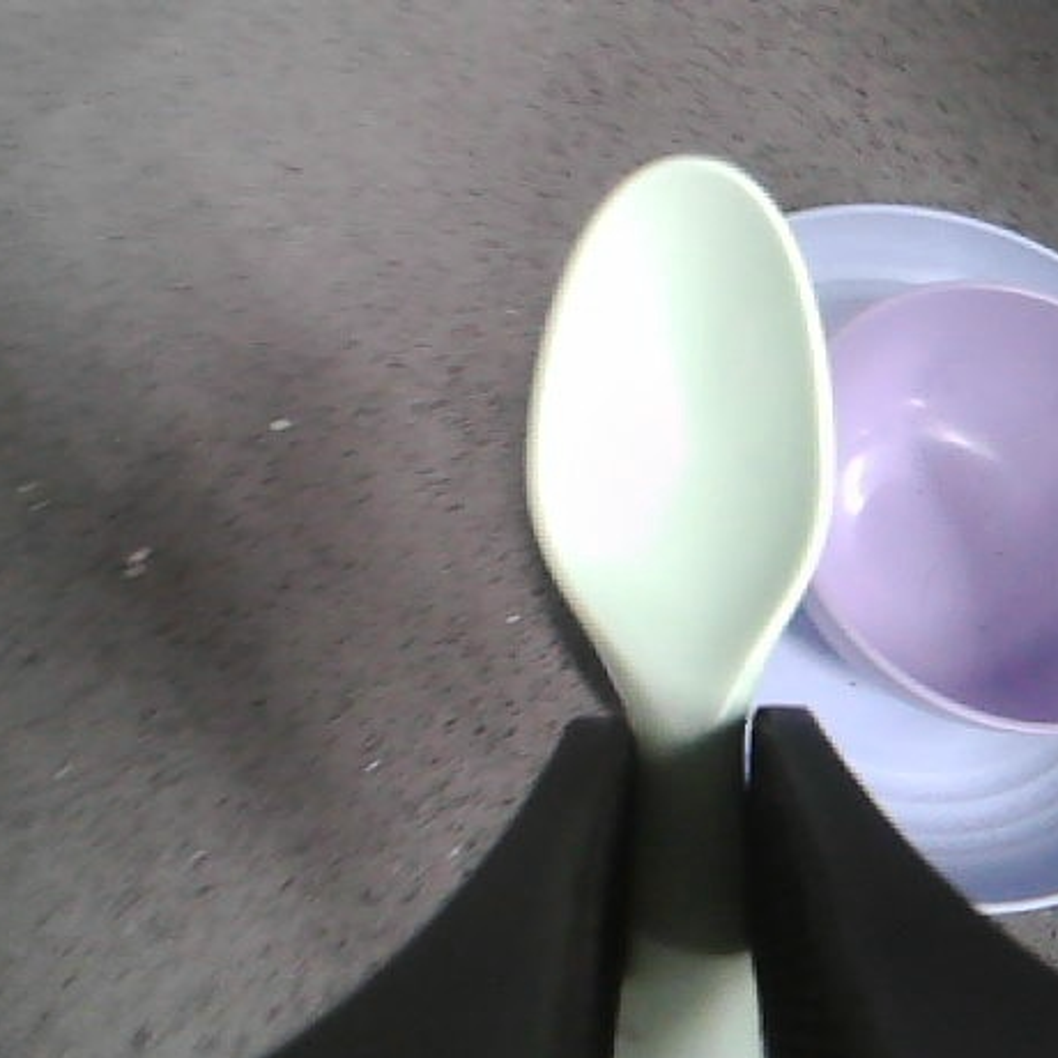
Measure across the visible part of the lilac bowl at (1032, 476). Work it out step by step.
Actual size ≈ 12.9 cm
Edge pixels: (1010, 727), (1048, 299)
Apparent size = √((1048 − 1010)² + (727 − 299)²) = 430 px
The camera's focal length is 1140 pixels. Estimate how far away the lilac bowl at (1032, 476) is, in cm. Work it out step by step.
Distance from the camera = focal length × actual size ÷ apparent size = 1140 × 12.9 ÷ 430 = 34.2 cm
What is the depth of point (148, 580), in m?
0.326
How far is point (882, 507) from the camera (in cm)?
36.2
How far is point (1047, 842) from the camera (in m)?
0.326
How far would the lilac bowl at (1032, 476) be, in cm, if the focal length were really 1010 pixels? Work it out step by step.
Distance from the camera = focal length × actual size ÷ apparent size = 1010 × 12.9 ÷ 430 = 30.3 cm
